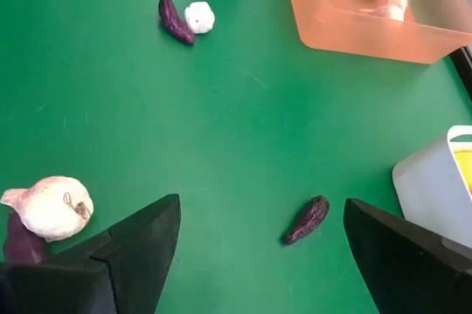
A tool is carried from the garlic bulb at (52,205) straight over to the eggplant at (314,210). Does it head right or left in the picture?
right
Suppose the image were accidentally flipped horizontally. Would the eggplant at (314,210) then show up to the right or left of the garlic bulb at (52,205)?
left
